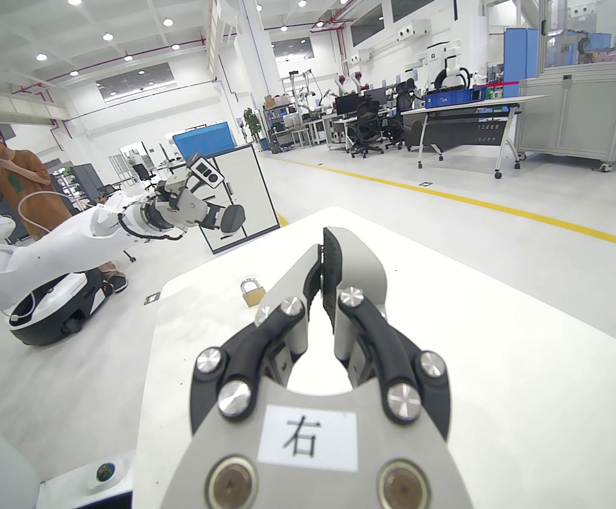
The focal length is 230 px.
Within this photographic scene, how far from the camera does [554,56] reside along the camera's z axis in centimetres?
208.1

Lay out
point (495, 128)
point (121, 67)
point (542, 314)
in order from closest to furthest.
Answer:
point (542, 314)
point (495, 128)
point (121, 67)

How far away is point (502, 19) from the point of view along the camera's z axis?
5295mm

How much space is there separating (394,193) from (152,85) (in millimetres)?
7124

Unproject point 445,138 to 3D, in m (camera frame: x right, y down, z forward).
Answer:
(1.707, -1.343, 2.987)

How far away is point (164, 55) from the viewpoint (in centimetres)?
563.1

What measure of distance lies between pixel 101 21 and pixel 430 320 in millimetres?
6591

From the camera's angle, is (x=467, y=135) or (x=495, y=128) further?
(x=467, y=135)

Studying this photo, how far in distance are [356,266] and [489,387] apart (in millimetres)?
281

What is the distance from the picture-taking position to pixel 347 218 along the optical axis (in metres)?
0.723

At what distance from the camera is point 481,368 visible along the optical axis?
271 millimetres

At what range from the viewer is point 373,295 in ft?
0.311

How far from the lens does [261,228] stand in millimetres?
2614

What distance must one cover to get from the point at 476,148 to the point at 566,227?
238.8cm

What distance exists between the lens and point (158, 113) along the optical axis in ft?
19.679

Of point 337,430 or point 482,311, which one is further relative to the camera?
point 482,311

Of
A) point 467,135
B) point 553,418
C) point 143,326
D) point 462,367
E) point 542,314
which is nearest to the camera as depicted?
point 553,418

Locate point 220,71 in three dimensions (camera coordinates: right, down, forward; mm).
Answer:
(-2556, -4580, 5999)

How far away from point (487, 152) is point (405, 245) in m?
3.469

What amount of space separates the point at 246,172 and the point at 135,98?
6115mm

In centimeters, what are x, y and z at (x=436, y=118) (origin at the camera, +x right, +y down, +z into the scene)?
(159.1, -161.0, 299.9)

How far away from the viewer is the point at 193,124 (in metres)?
6.356

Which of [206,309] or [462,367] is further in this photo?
[206,309]
